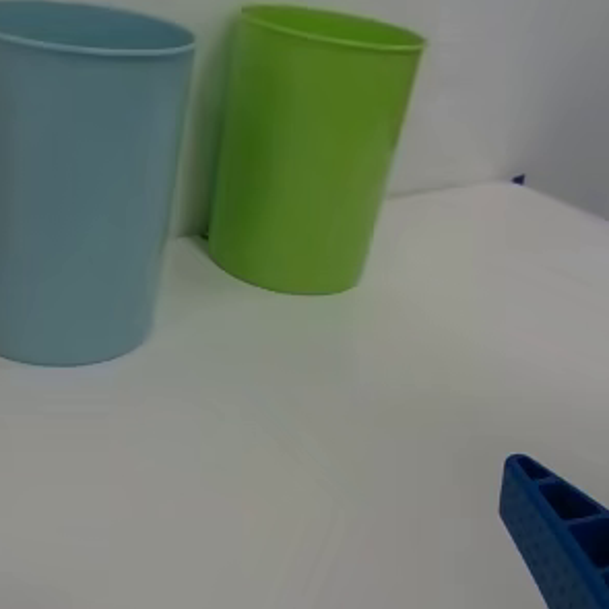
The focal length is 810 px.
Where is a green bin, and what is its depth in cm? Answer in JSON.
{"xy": [310, 133], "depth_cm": 65.0}
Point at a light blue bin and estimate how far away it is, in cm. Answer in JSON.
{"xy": [65, 151], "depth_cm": 49.6}
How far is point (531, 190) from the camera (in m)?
1.08
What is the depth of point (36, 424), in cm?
50.7
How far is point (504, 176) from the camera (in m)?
1.07
